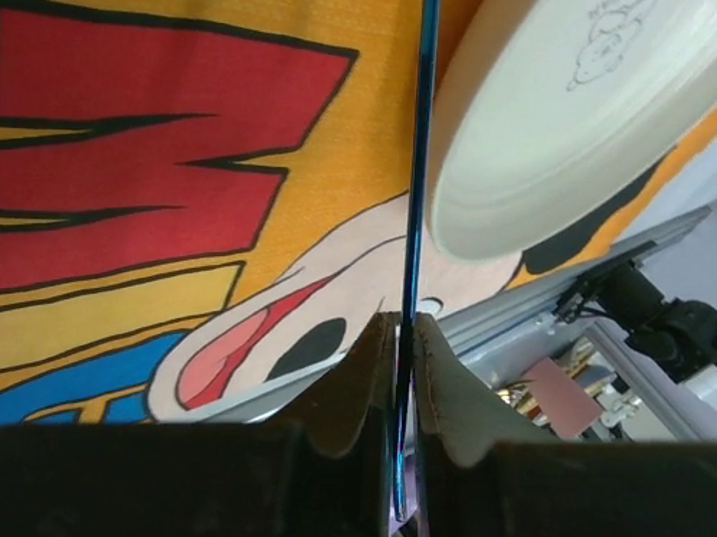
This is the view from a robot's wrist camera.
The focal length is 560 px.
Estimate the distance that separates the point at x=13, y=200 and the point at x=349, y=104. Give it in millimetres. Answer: Straight line: 79 millimetres.
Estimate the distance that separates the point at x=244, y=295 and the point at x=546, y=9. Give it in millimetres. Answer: Straight line: 134 millimetres.
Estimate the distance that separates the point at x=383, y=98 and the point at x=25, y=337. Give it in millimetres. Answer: Straight line: 112 millimetres.
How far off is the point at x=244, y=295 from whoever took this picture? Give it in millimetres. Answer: 200 millimetres or so.
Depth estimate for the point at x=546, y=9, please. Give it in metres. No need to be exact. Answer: About 0.16 metres from the camera.
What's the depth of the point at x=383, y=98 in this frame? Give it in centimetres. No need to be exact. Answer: Approximately 15 centimetres.
